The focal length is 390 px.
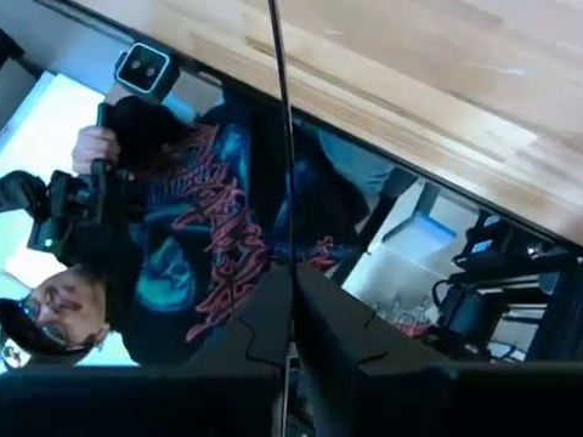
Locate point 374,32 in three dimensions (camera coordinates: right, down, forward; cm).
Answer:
(4.8, -10.9, 23.4)

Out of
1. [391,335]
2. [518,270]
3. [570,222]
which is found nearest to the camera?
[391,335]

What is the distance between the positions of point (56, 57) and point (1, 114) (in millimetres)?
978

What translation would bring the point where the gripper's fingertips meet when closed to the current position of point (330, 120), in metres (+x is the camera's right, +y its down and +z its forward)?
(0.033, -0.108, 0.257)

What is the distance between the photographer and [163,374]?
0.03 m

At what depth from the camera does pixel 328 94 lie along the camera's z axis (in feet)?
1.07

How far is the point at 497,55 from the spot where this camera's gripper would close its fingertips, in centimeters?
17.6

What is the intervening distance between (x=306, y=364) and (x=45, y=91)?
446.0 cm

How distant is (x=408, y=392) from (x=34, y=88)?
4641 millimetres

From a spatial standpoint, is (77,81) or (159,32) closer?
(159,32)

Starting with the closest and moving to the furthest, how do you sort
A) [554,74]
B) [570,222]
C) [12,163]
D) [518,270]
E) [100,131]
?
1. [554,74]
2. [570,222]
3. [518,270]
4. [100,131]
5. [12,163]

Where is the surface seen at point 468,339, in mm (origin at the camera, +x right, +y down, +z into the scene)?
(242, 166, 562)

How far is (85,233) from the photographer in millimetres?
659

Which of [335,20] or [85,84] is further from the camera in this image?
[85,84]

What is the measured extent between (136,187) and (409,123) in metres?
0.58

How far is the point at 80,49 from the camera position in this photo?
280.8 centimetres

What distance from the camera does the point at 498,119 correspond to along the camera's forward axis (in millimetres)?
256

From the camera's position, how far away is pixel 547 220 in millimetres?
345

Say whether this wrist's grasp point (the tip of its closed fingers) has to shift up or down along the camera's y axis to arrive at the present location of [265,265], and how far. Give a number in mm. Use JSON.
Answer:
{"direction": "down", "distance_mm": 72}

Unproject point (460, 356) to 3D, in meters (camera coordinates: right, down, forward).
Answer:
(0.226, 0.185, 0.547)

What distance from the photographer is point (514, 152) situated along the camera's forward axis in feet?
0.92

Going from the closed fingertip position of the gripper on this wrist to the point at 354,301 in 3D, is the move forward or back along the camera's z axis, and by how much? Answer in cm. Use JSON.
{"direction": "back", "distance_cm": 2.8}

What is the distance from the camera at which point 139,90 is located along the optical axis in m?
0.38

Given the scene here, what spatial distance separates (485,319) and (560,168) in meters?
0.35

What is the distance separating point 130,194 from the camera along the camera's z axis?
709 millimetres

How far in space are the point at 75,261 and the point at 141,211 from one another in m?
0.15

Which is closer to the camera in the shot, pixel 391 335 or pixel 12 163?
pixel 391 335
